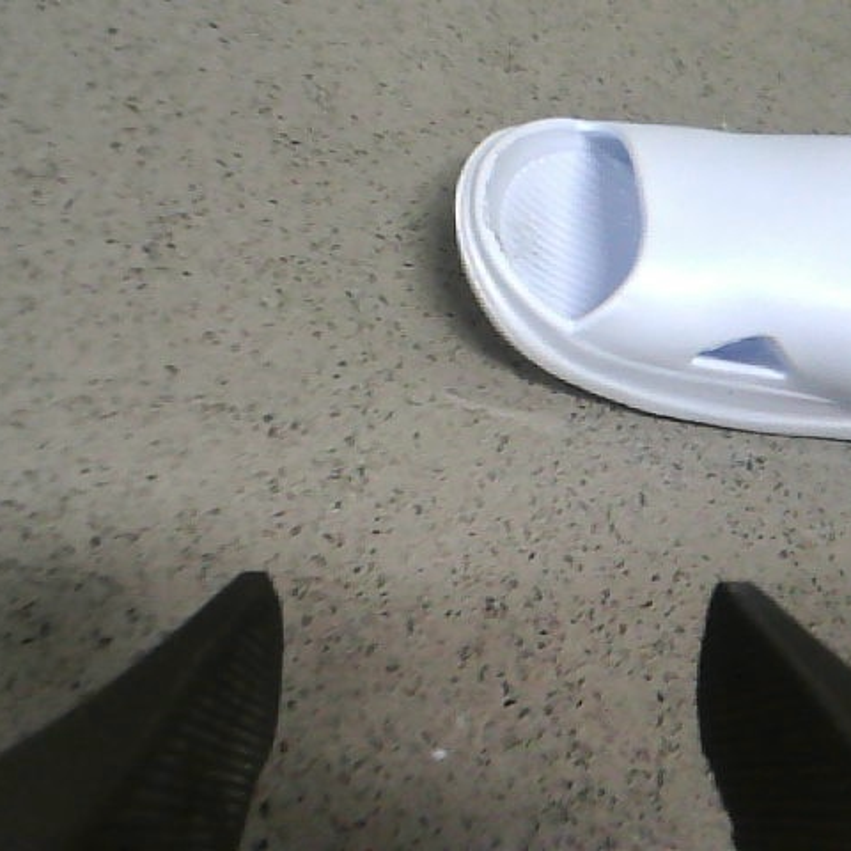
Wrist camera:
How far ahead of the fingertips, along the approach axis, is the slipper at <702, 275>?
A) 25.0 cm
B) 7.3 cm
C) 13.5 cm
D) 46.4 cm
C) 13.5 cm

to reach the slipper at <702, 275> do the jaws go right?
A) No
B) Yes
B) Yes

